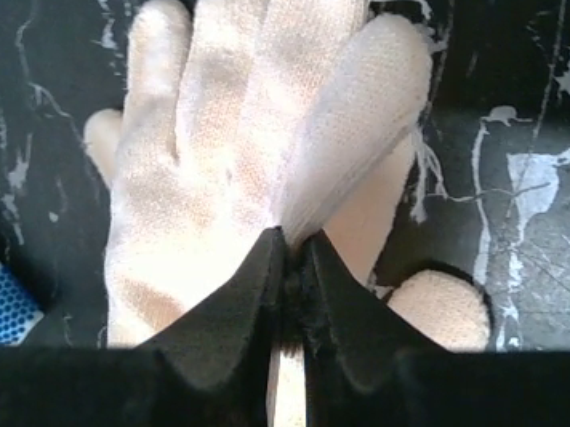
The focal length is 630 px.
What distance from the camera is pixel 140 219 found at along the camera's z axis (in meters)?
0.198

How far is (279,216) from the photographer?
14.5cm

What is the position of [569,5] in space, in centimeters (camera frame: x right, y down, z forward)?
(6.8, -4.9, 14.3)

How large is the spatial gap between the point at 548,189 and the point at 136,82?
13.3cm

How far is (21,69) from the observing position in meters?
0.260

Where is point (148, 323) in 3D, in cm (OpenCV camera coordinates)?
(-4.3, 3.4, 20.1)

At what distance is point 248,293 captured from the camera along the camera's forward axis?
0.336 ft

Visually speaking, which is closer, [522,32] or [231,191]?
[522,32]

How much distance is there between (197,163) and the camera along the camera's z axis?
0.613ft

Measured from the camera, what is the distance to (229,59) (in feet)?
0.585

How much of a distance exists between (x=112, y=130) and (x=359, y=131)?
0.125m

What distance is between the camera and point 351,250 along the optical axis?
167mm

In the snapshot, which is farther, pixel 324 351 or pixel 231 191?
pixel 231 191

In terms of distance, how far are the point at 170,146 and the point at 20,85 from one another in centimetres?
10.9

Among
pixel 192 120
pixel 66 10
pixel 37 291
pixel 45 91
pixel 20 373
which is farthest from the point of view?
pixel 37 291

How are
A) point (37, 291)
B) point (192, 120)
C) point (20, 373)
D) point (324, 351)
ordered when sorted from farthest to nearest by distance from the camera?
point (37, 291), point (192, 120), point (324, 351), point (20, 373)

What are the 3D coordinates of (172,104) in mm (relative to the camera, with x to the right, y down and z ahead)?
(-35, -34, 197)

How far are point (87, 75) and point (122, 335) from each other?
0.101 meters

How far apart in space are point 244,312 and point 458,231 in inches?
4.17

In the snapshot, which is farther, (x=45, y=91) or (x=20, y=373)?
(x=45, y=91)

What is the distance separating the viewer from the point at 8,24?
0.832 ft

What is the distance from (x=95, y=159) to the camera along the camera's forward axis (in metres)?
0.248

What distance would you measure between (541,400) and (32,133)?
0.273 metres
